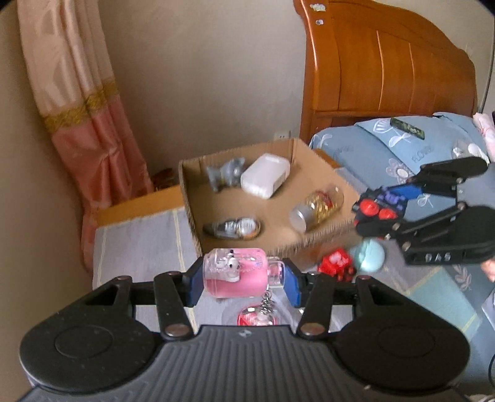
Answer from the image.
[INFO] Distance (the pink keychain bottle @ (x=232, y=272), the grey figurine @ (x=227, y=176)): 31 cm.
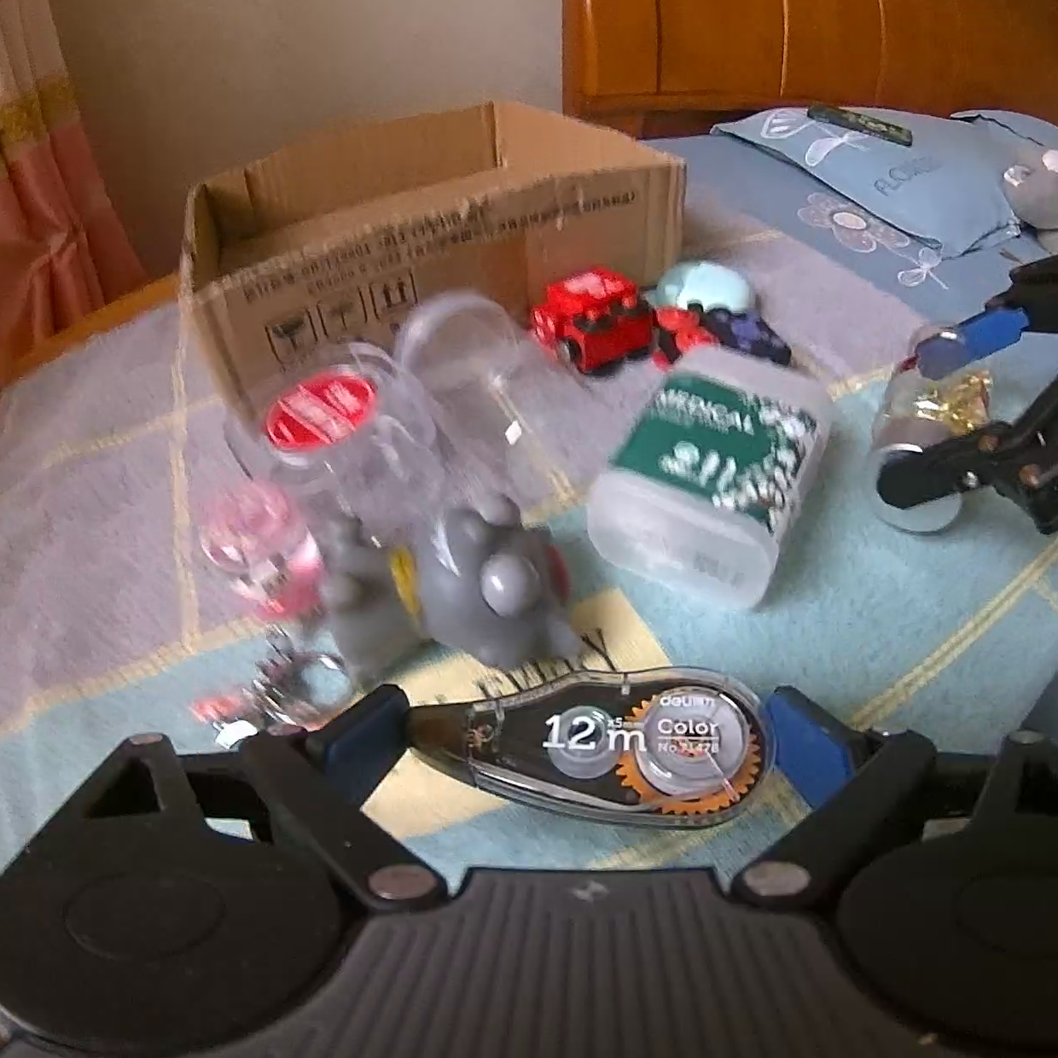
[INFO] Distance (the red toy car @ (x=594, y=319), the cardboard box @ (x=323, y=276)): 12 cm.
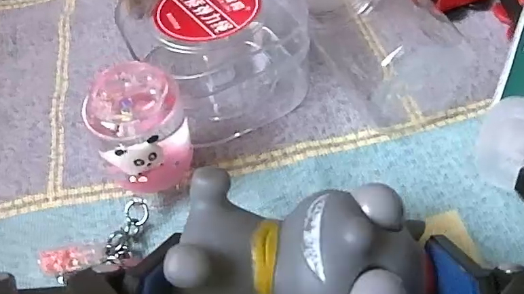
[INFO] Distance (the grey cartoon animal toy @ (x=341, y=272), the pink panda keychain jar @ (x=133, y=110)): 8 cm.
